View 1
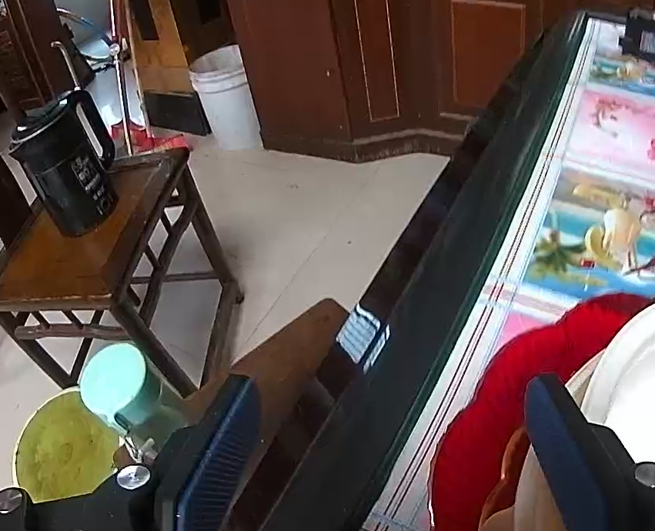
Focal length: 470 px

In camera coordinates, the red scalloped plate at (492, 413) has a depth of 15.8 cm.
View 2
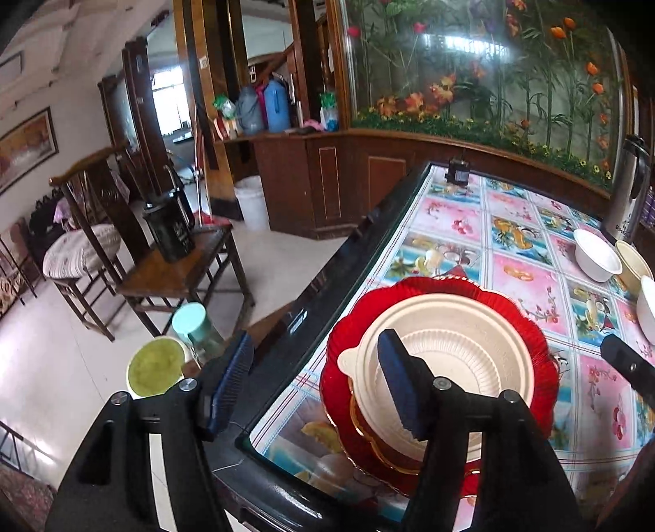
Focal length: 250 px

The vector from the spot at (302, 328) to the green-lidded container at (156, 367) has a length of 64.3 cm.
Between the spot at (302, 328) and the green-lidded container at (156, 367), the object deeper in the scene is the green-lidded container at (156, 367).
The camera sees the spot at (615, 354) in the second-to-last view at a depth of 10.3 cm.
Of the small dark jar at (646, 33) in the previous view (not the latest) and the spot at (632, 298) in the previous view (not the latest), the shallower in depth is the spot at (632, 298) in the previous view (not the latest).
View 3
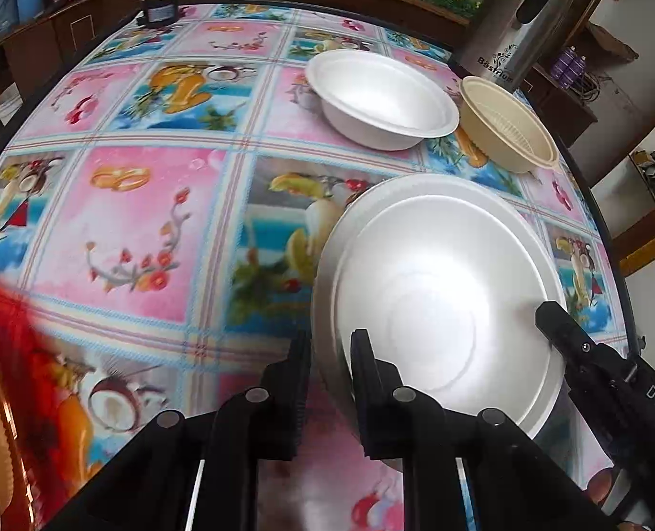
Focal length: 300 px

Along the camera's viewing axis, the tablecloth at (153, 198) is 16.6 cm out.
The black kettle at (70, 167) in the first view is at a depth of 76.6 cm.
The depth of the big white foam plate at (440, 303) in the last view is 16.5 cm.
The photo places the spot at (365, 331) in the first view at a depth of 25.2 cm.
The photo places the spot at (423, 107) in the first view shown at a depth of 153.0 cm.
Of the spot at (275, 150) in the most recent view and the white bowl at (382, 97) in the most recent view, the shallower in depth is the spot at (275, 150) in the most recent view.
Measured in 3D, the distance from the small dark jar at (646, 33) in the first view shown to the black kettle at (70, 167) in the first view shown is 91.5 cm.
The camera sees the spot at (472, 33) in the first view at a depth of 124.7 cm.
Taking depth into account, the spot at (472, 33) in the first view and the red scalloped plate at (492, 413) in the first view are 137.1 cm apart.
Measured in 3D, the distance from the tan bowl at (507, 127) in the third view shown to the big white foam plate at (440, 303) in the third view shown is 30.1 cm.
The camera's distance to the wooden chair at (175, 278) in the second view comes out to 75.3 cm.
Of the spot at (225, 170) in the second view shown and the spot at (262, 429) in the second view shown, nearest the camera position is the spot at (262, 429) in the second view shown.
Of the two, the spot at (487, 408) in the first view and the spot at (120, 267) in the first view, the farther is the spot at (120, 267) in the first view.
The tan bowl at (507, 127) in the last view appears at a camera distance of 30.5 cm.
